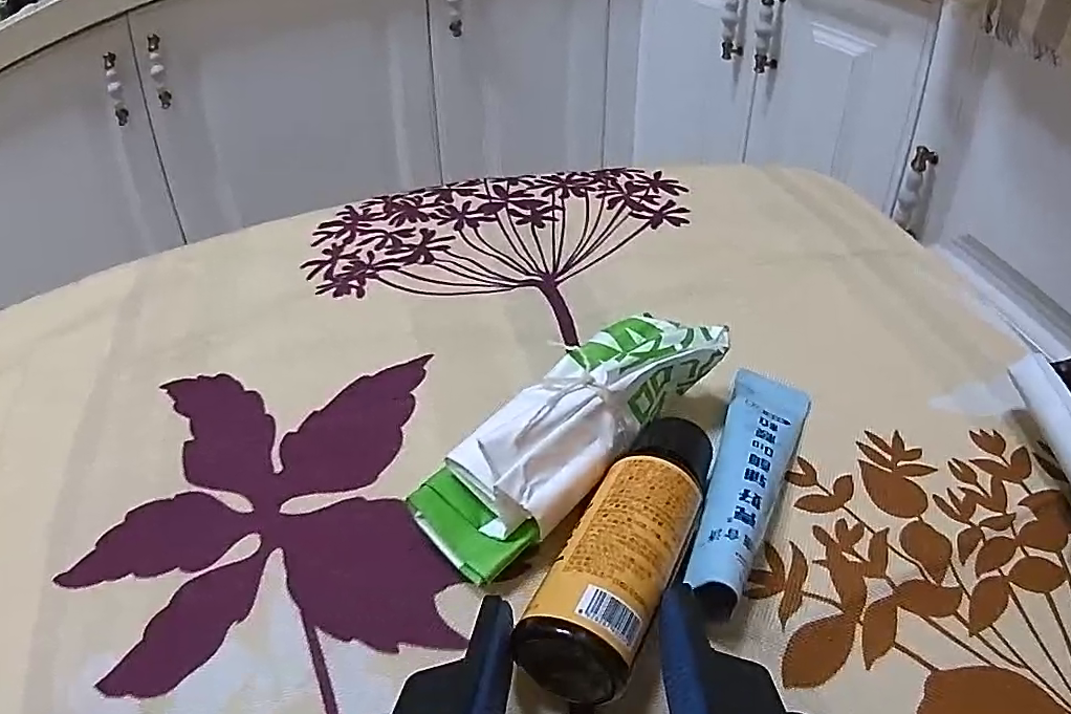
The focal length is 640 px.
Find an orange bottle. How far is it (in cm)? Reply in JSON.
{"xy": [613, 558], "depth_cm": 12.2}
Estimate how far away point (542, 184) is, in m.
0.278
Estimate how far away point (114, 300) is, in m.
0.227
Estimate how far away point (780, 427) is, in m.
0.167
